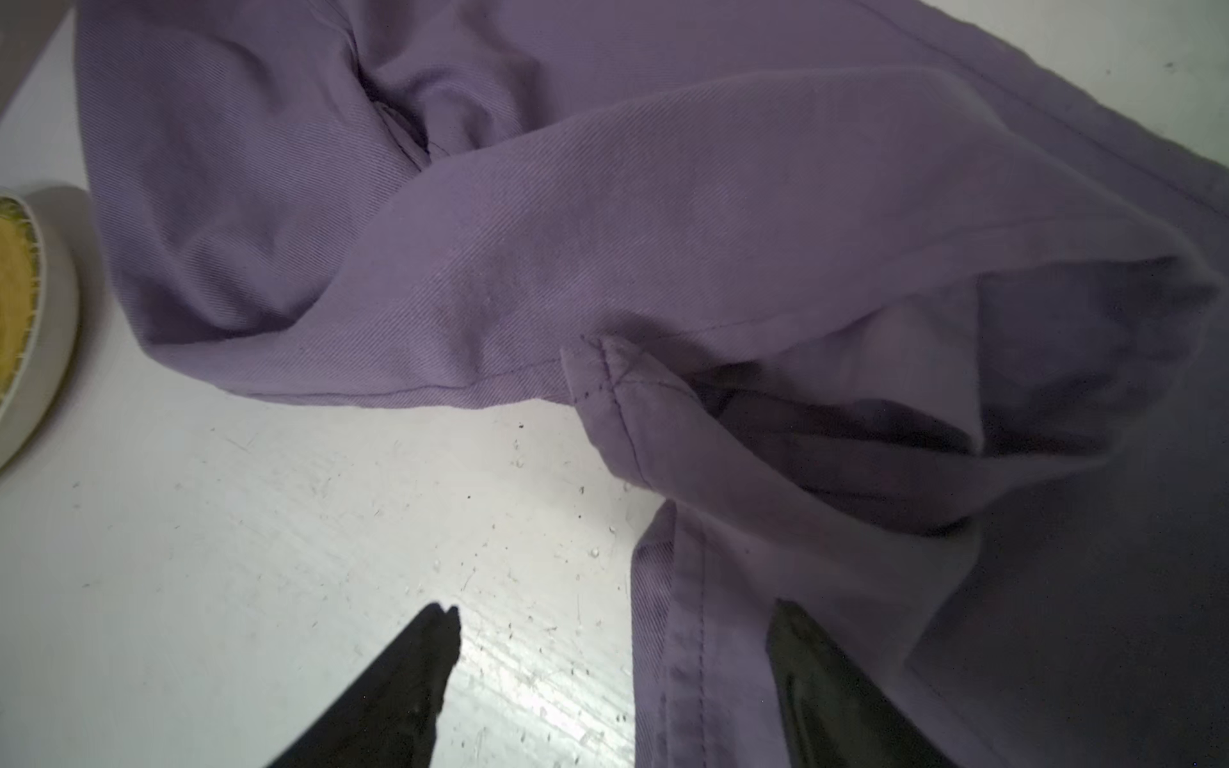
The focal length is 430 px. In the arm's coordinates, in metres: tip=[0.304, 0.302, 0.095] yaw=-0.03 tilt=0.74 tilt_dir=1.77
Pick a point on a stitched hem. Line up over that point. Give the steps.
Stitched hem: at (672, 598)
Where the gripper would land: (650, 573)
Offset right in the image ≈ 0.008 m
Offset up in the image ≈ -0.008 m
Image right, in the arm's axes = (cos(yaw), sin(yaw)) = (cos(-0.03), sin(-0.03)) = (1.000, -0.030)
Image up, in the arm's axes = (-sin(yaw), cos(yaw)) = (0.030, 1.000)
Move = offset right × image right + offset up × image up = 0.008 × (1.000, -0.030) + (-0.008) × (0.030, 1.000) = (0.008, -0.008) m
Goal = tip + move = (0.304, 0.302) + (0.008, -0.008) = (0.312, 0.294) m
Distance to move = √(0.008² + (-0.008)²) = 0.011 m
Lined up before moving (within 0.02 m)? 0.011 < 0.02, so yes
